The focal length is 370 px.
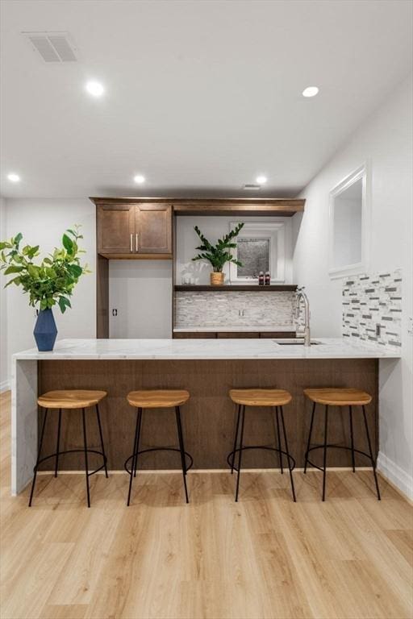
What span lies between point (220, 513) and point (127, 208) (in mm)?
3520

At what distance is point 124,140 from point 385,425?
10.2ft

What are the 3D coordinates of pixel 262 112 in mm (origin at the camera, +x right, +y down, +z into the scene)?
(424, -1491, 2789)

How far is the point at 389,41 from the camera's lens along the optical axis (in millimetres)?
2039

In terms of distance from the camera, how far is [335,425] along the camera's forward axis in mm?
2648

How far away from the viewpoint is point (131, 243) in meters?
4.48

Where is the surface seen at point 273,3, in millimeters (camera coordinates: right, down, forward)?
(323, -1467, 1769)

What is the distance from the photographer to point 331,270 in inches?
141

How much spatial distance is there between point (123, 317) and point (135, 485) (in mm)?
2898

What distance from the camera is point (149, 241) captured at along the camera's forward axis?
4.48 metres

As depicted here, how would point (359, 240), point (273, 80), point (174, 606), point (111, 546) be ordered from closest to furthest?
point (174, 606) → point (111, 546) → point (273, 80) → point (359, 240)

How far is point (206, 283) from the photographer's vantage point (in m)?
5.07

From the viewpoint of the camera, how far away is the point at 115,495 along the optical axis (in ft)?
7.66

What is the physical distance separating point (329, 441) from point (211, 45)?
2.64 metres

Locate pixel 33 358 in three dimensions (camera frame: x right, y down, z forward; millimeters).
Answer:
(-1077, 304, 2297)

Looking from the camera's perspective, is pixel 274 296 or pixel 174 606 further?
pixel 274 296

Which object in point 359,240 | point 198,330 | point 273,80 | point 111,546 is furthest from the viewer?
point 198,330

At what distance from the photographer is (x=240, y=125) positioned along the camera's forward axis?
9.80ft

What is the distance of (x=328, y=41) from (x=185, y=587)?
2.82m

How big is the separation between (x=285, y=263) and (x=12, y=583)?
438 cm

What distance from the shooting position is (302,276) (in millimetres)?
4578

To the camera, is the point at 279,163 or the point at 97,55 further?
the point at 279,163
